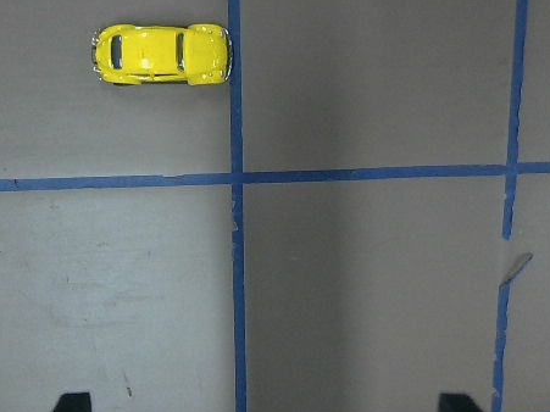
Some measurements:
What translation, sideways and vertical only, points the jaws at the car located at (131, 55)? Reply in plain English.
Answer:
Correction is 81 mm to the left and 145 mm up.
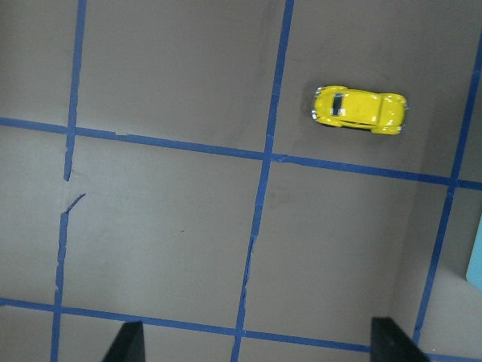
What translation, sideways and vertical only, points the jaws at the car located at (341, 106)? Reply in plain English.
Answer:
Correction is 123 mm to the right and 135 mm up.
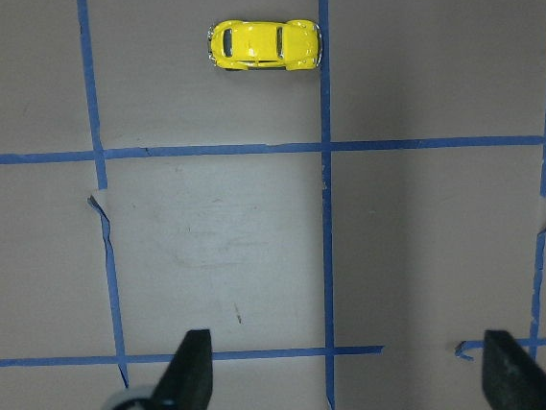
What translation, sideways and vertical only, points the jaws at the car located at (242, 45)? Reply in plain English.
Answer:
Correction is 78 mm to the left and 160 mm up.
